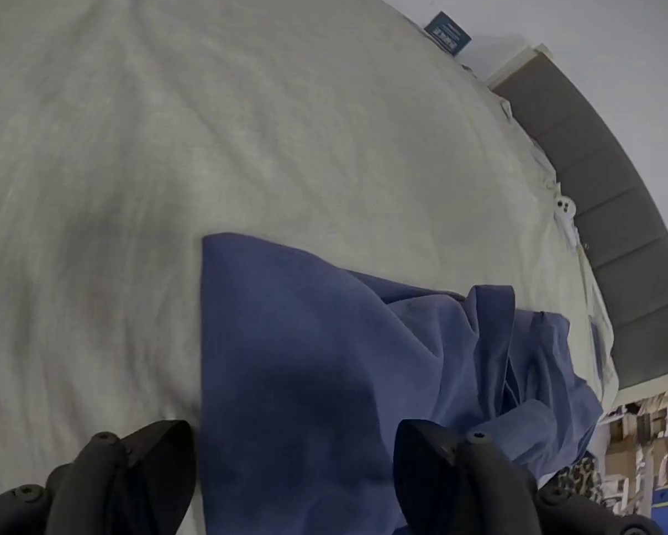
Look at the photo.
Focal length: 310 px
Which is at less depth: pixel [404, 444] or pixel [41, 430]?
Pixel [41, 430]
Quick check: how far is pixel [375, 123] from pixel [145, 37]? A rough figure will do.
196 mm
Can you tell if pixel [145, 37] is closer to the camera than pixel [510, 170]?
Yes
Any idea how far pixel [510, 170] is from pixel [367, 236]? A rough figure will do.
486 mm
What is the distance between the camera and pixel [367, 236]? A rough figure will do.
190 mm
